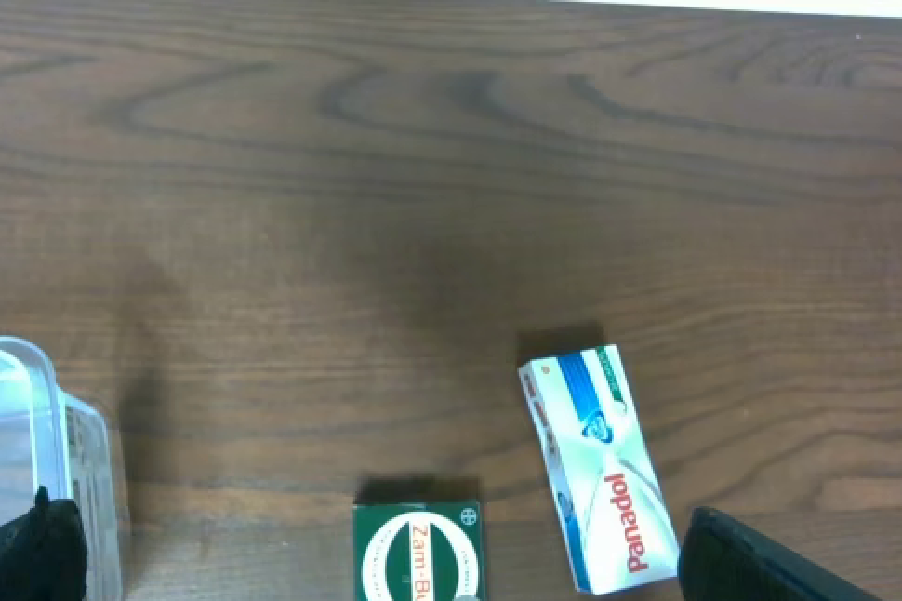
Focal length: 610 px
- fingers to the green Zam-Buk box @ [417, 540] forward along the approach axis (centimeters): 15.1
- the green Zam-Buk box @ [417, 540] side relative to gripper (left/right): right
